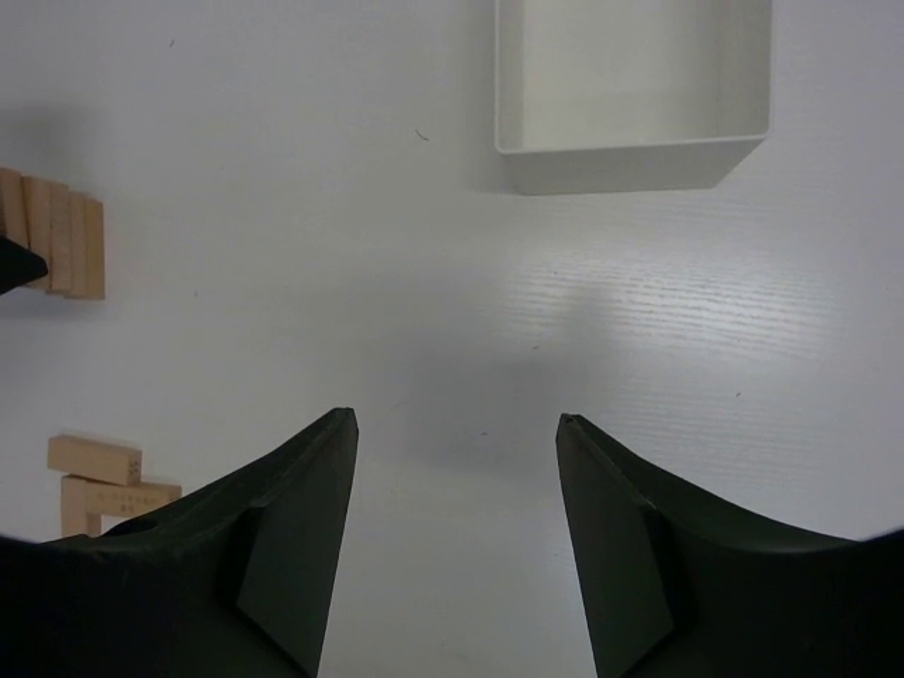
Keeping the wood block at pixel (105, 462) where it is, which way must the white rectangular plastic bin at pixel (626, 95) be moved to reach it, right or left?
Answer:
Left.
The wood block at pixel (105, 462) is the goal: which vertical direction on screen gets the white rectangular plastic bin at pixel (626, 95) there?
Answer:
Down.
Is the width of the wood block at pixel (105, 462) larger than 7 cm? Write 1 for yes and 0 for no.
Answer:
0
